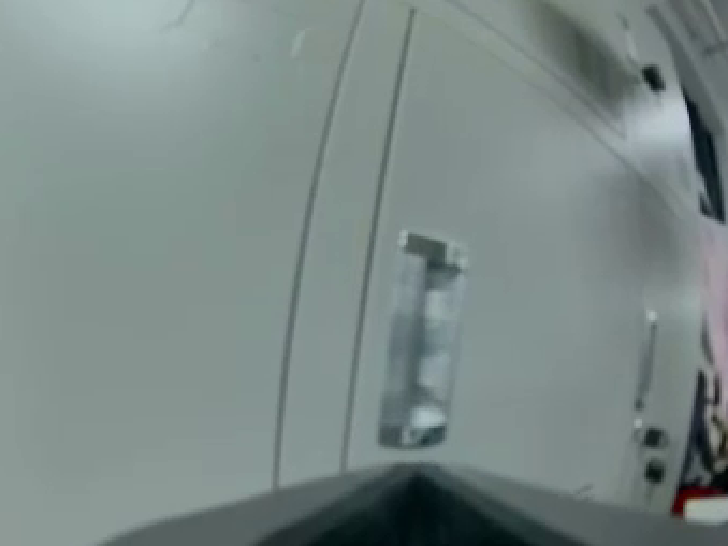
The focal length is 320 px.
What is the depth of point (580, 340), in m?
0.236
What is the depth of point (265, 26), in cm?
12.0
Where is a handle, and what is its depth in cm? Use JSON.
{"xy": [430, 284], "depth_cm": 16.4}
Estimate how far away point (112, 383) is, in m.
0.096
